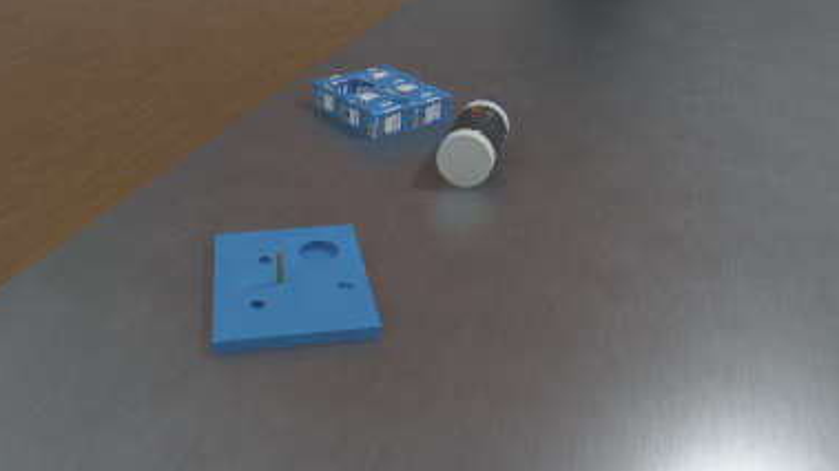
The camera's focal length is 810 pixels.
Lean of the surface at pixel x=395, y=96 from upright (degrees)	88°
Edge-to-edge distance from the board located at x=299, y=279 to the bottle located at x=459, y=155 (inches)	4.8 inches
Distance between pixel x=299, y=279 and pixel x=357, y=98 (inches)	12.9 inches
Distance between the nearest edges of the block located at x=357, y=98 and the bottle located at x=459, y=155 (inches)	1.6 inches
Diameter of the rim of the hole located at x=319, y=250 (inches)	1.2 inches
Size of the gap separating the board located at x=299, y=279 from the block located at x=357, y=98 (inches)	7.7 inches
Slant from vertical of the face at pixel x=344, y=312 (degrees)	90°
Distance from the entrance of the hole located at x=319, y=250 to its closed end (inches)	0.3 inches
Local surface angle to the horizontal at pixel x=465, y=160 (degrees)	90°
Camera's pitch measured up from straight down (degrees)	60°
